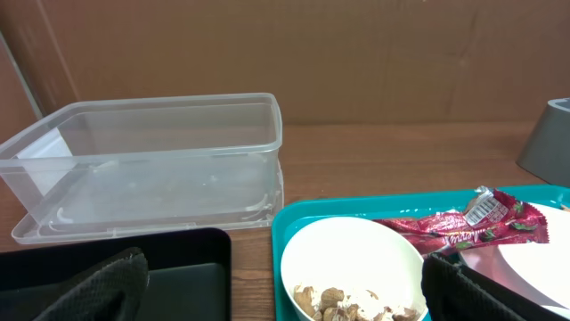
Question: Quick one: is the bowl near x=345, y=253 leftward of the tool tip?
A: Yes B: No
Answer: B

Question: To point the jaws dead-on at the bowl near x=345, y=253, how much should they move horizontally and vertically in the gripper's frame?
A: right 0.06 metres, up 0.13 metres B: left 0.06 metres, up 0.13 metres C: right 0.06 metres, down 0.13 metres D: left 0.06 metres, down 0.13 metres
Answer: C

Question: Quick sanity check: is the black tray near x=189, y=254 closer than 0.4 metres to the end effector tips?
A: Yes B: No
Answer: A

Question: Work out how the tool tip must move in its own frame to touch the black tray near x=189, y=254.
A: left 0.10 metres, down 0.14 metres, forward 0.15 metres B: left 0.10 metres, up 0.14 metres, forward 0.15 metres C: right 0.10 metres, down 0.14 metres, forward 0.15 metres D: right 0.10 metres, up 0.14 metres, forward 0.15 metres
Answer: A

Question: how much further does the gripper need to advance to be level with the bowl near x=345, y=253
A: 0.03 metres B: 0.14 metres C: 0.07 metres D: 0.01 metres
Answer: B

